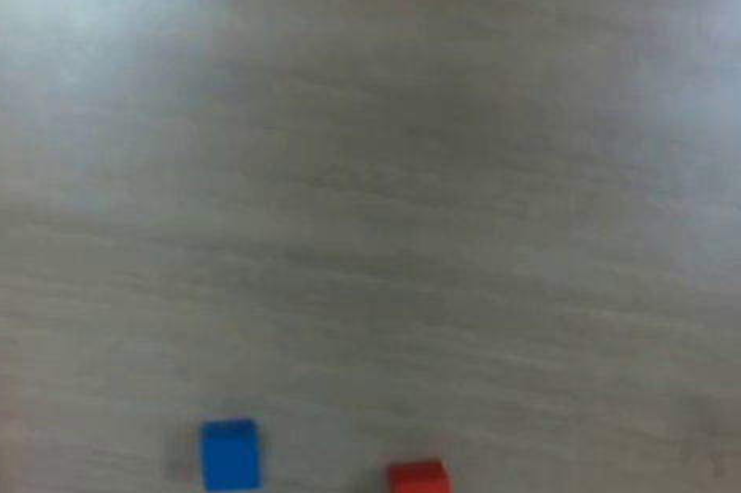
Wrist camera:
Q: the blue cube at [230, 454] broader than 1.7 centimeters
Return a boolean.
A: true
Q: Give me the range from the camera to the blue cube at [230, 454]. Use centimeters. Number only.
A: 43.5
